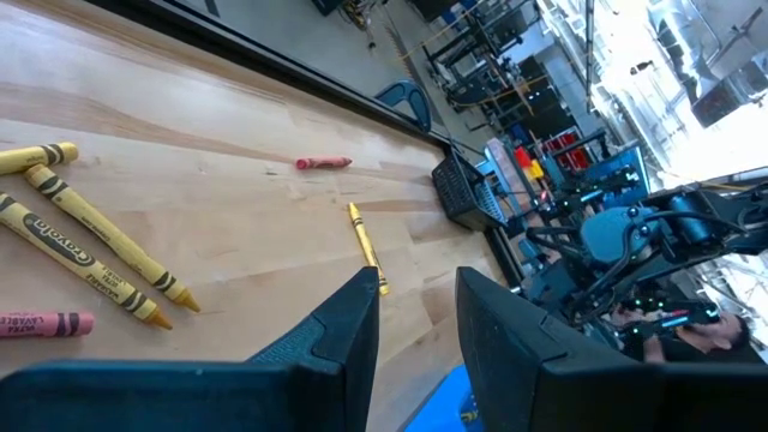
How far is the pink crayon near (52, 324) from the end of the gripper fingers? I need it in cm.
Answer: 14.0 cm
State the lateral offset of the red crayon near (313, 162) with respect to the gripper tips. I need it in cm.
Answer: left by 7.7 cm
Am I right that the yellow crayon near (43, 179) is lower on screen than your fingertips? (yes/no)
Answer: no
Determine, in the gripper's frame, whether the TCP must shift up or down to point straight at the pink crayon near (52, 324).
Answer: down
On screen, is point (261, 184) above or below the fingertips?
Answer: above
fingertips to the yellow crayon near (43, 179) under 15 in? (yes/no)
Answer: yes
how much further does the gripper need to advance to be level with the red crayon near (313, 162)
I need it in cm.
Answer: 25.4 cm
